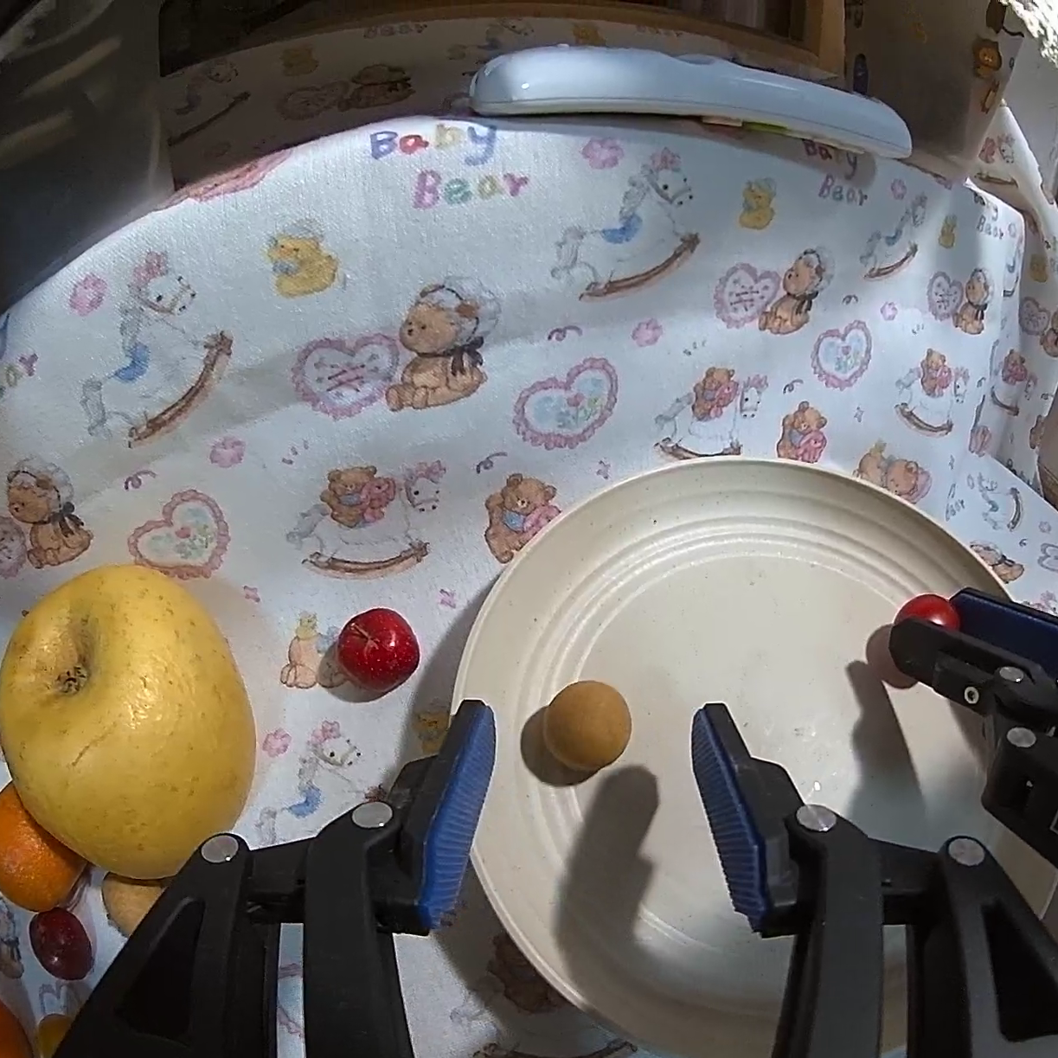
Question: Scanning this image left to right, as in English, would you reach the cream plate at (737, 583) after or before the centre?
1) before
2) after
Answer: 2) after

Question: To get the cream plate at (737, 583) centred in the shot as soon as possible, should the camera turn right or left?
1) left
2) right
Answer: 2) right

